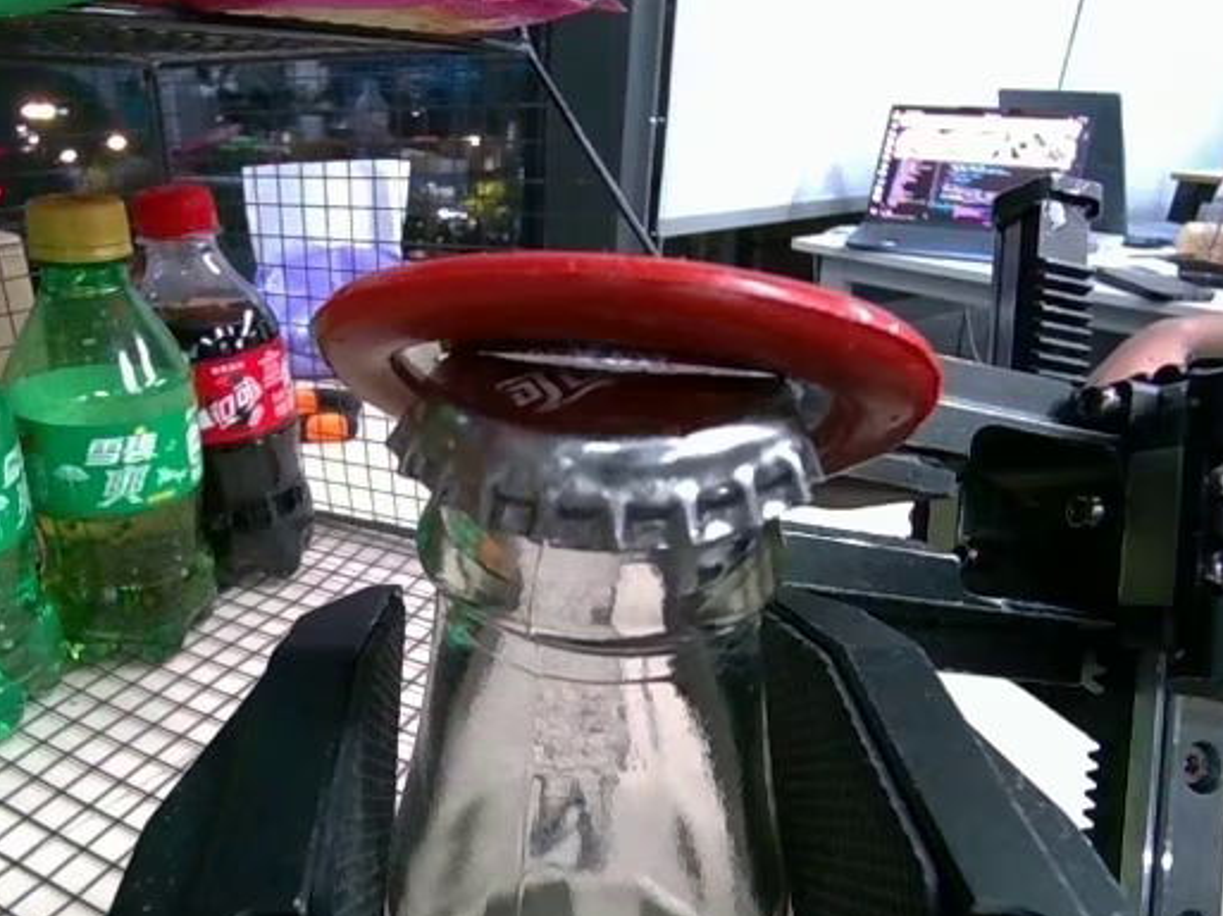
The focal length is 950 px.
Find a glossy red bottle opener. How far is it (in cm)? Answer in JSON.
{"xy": [711, 316], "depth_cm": 6.6}
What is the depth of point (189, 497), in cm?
33.5
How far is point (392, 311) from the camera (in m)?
0.07
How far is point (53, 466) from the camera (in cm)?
30.5
